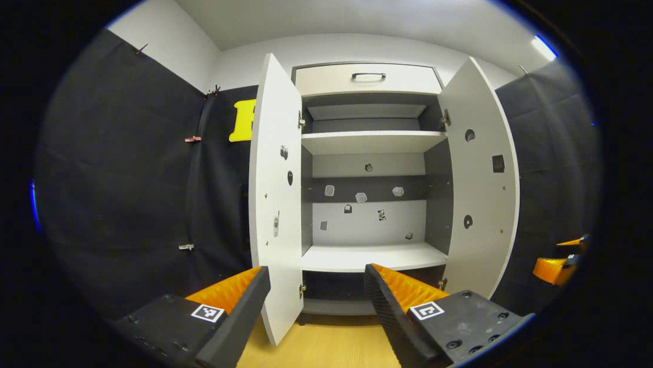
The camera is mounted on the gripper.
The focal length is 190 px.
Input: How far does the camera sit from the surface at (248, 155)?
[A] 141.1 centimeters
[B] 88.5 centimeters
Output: B
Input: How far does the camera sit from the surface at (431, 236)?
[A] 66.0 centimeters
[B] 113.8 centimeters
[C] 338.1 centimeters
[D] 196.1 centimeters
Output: A
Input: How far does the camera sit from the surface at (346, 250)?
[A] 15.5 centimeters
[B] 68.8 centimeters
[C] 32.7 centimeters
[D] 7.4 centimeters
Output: B
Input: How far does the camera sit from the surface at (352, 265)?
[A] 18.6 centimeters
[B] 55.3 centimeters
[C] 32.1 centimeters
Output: B
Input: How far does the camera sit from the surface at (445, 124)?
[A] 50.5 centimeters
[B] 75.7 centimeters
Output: A
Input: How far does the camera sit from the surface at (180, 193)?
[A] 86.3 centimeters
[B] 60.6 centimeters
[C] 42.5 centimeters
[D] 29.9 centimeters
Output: A
